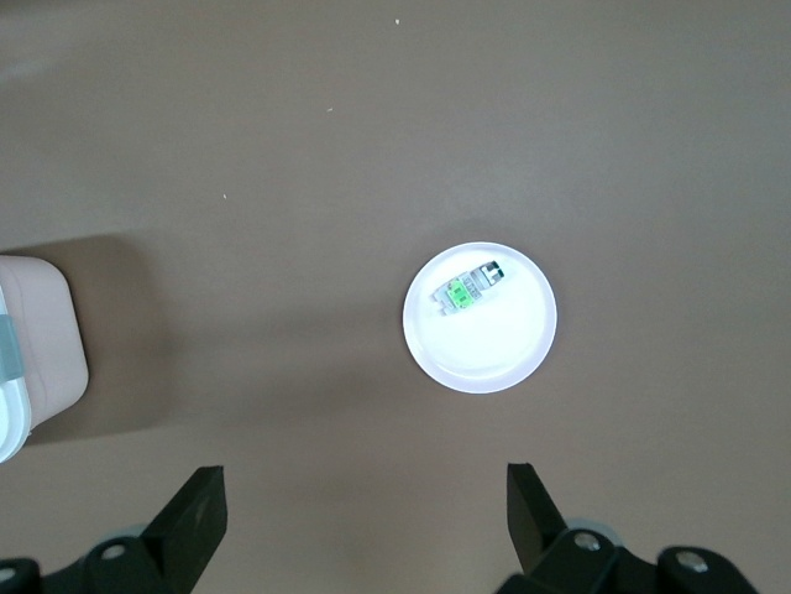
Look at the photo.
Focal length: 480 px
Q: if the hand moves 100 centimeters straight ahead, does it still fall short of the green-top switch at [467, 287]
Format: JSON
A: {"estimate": false}
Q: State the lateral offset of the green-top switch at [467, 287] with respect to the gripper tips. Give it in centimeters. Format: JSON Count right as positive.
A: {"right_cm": 9.6}
